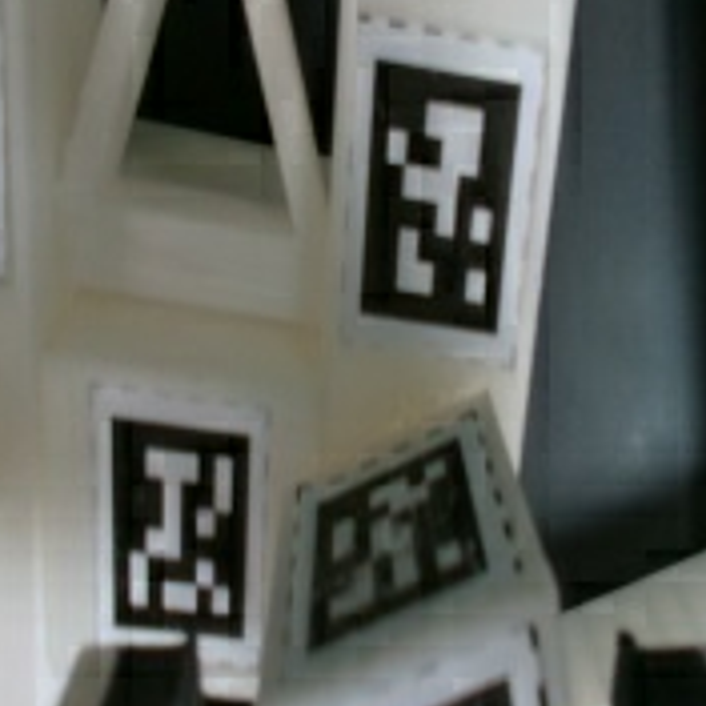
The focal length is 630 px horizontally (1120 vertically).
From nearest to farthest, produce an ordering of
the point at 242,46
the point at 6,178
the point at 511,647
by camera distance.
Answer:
the point at 511,647, the point at 6,178, the point at 242,46

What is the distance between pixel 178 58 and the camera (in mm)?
179

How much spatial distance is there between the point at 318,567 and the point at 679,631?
164 mm

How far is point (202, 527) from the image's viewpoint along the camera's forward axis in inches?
4.12

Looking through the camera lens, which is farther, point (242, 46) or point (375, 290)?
point (242, 46)

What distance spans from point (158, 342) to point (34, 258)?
0.065ft

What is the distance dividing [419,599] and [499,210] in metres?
0.037

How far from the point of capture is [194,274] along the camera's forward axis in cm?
10.5

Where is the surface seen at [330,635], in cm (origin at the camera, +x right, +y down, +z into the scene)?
(-0.3, 1.9, 7.5)

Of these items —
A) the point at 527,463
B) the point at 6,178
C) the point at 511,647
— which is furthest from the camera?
the point at 527,463

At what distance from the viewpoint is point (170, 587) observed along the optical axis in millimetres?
107

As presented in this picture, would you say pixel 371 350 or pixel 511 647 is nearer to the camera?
pixel 511 647

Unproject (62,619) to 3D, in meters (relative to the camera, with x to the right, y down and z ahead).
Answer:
(-0.049, 0.025, 0.108)

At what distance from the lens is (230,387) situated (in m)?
0.100

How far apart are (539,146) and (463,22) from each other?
0.015 metres

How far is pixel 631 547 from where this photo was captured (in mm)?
215

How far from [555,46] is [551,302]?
11.4 cm

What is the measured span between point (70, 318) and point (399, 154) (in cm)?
5.5

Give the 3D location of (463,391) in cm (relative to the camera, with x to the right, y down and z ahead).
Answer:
(1.7, 0.3, 9.9)

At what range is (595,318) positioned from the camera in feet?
0.651

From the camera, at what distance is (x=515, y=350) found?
0.322ft

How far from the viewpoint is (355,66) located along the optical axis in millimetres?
90

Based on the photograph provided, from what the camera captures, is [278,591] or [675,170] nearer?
[278,591]
